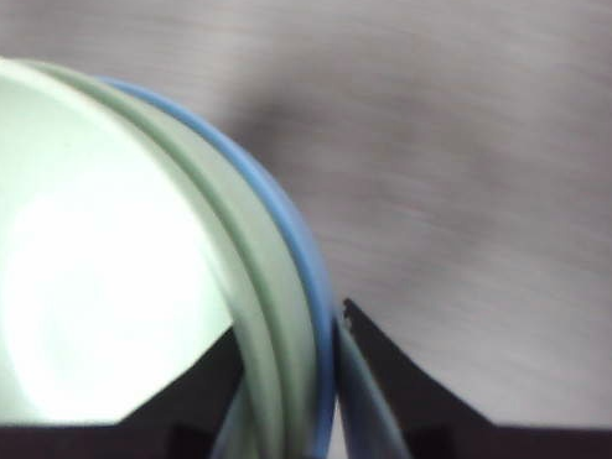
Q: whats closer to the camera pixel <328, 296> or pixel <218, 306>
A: pixel <328, 296>
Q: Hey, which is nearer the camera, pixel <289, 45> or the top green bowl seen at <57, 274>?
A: top green bowl seen at <57, 274>
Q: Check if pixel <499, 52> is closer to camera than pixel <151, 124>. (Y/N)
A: N
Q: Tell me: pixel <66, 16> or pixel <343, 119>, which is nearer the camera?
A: pixel <343, 119>
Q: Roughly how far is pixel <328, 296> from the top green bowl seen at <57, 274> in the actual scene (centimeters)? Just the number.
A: 10.2
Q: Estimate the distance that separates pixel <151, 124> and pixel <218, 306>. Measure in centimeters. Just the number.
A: 7.0
